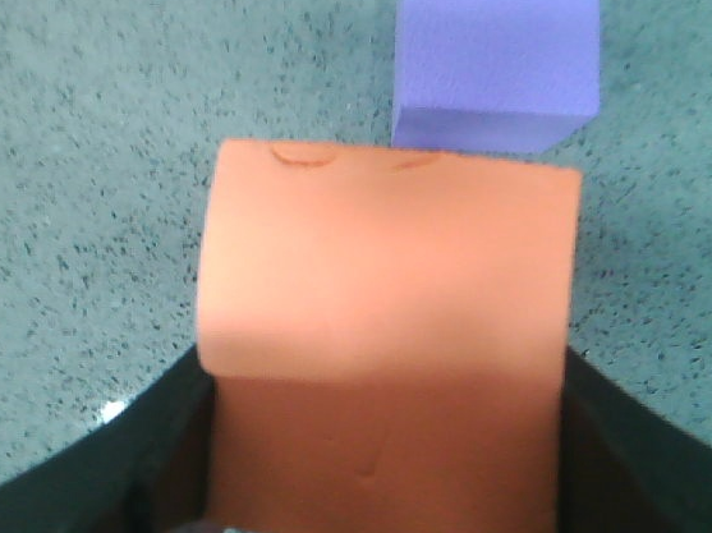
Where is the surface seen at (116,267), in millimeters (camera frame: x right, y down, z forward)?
(-93, 0, 249)

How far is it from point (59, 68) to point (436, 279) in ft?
0.72

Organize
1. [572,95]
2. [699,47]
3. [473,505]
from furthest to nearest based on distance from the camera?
[699,47], [572,95], [473,505]

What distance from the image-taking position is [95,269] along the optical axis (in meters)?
0.25

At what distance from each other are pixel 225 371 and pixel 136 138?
178 millimetres

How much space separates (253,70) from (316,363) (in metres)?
0.18

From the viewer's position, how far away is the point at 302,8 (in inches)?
9.82

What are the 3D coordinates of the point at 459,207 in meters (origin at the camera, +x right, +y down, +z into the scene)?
(0.016, -0.009, 0.096)

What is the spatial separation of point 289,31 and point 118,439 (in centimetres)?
20.4

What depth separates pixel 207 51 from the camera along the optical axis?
0.25m

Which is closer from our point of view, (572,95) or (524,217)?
(524,217)

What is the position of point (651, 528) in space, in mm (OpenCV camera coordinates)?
(31, 28, 67)

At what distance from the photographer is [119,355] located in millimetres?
248

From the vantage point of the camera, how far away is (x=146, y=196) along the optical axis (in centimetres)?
24.9

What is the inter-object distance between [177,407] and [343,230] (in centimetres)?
3.5

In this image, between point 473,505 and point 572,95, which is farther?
point 572,95

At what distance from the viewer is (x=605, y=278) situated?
244mm

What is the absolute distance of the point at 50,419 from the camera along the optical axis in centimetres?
24.8

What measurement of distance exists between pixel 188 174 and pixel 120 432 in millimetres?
179

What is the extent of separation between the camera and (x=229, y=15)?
9.84 inches

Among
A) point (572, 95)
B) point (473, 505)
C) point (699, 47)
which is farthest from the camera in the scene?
point (699, 47)

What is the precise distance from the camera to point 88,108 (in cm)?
25.0
